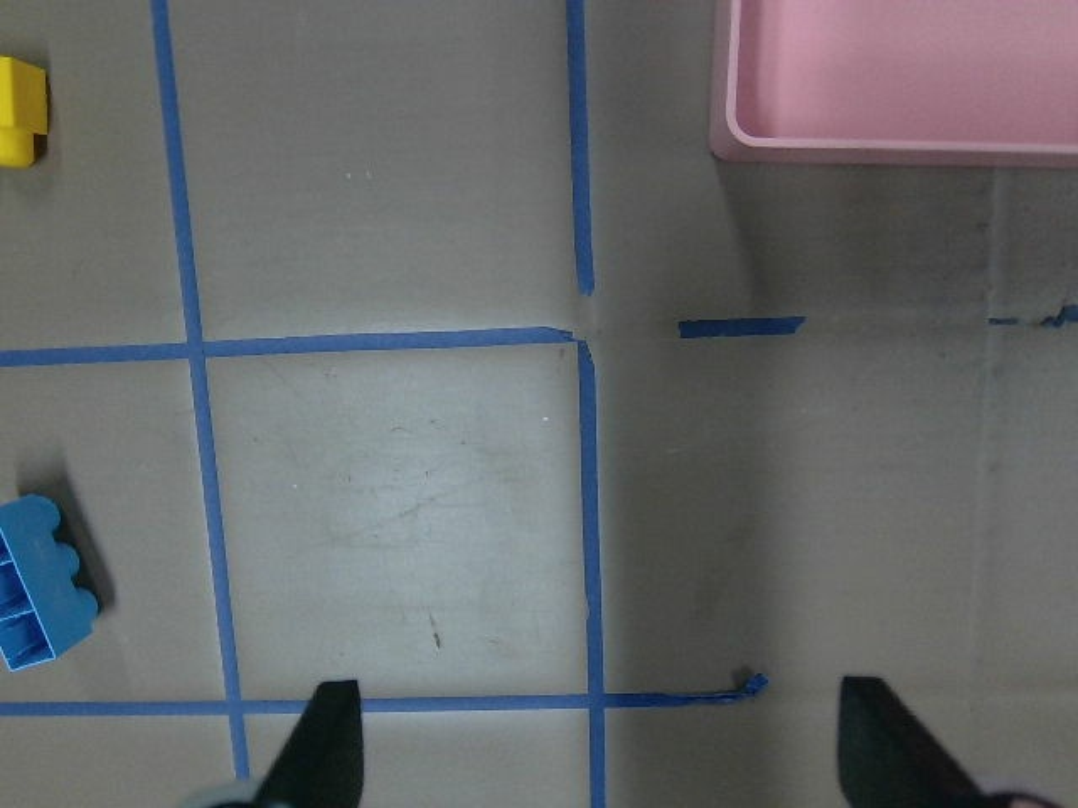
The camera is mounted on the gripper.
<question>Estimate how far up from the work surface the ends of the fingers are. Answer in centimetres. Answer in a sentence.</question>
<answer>The tips are 32.5 centimetres up.</answer>
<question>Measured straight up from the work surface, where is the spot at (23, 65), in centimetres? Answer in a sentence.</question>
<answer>Its height is 1.8 centimetres.</answer>
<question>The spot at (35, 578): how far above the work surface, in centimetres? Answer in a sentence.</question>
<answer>Its height is 5.0 centimetres.</answer>
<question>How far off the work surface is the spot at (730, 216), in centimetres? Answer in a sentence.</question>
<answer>Its height is 0.0 centimetres.</answer>
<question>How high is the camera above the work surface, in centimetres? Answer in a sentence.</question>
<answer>The camera is at 47.4 centimetres.</answer>
